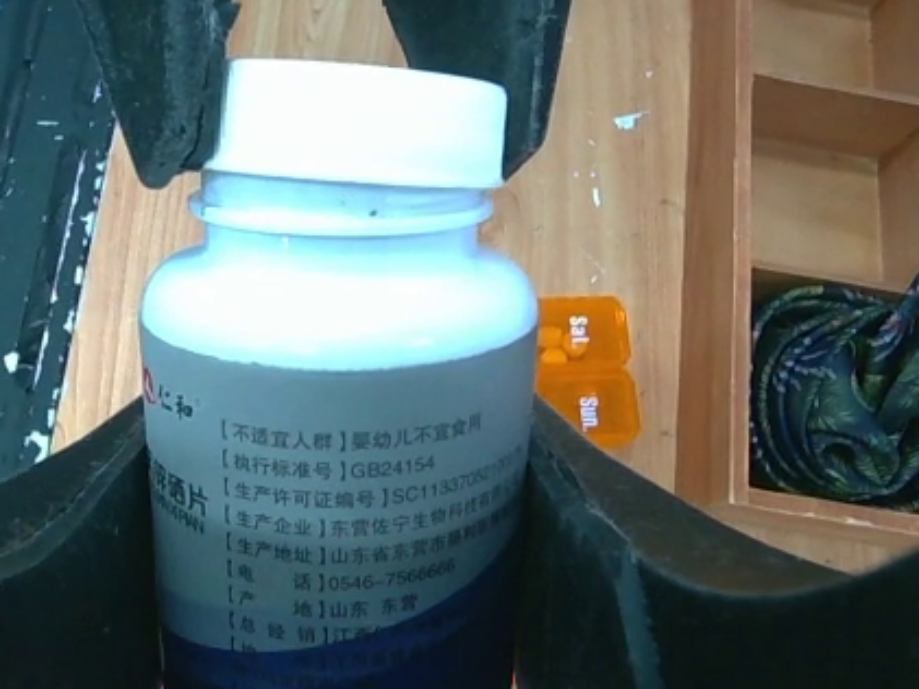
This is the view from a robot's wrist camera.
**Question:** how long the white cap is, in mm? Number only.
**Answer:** 32

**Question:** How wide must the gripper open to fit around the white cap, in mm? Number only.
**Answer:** 12

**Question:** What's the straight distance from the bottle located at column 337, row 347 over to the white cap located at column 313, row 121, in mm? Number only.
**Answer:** 23

